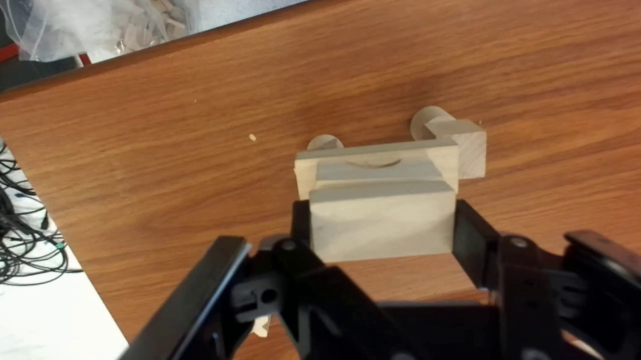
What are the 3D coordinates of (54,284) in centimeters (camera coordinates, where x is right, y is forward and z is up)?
(-94.9, 130.9, -37.0)

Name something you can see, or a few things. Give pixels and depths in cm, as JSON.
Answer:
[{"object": "stacked blocks", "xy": [382, 171], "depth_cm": 17.0}, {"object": "rectangular block", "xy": [382, 225], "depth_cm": 14.8}]

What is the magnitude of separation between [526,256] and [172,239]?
27.2 cm

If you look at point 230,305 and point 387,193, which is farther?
point 387,193

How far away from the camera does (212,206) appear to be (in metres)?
0.29

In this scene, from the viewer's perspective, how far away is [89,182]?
0.29m

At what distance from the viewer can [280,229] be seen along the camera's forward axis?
0.989 feet

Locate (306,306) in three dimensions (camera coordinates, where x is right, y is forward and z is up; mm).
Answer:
(-4, 98, -34)

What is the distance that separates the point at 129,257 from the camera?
1.041 ft

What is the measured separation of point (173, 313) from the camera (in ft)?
0.29

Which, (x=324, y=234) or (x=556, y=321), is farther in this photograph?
(x=324, y=234)

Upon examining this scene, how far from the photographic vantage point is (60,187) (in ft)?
0.96

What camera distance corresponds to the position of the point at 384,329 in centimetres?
7.5

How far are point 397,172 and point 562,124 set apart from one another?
16.6cm

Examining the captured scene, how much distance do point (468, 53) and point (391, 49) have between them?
1.98 inches

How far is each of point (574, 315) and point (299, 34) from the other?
20.7cm

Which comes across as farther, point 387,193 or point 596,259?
point 387,193

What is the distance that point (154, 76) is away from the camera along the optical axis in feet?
0.83
